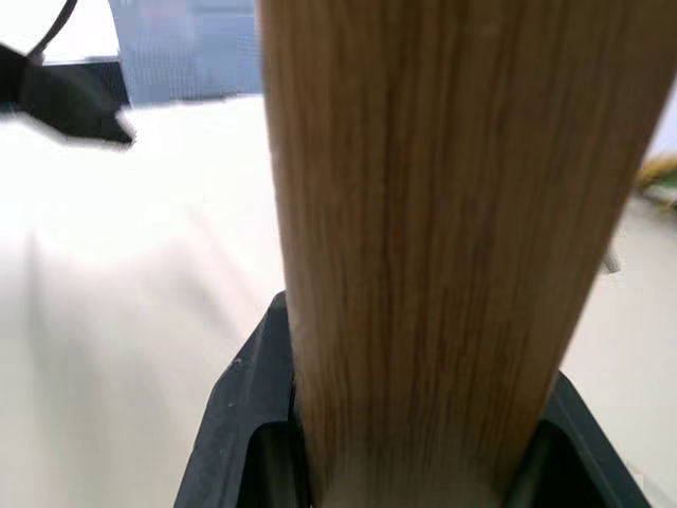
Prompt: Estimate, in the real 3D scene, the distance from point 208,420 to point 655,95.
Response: about 6.6 cm

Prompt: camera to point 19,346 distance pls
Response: about 24.4 cm

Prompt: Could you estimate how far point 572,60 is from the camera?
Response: about 3.7 cm

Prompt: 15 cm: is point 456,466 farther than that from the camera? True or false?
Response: false

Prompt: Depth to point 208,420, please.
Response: about 6.1 cm

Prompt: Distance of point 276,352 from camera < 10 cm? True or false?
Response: true

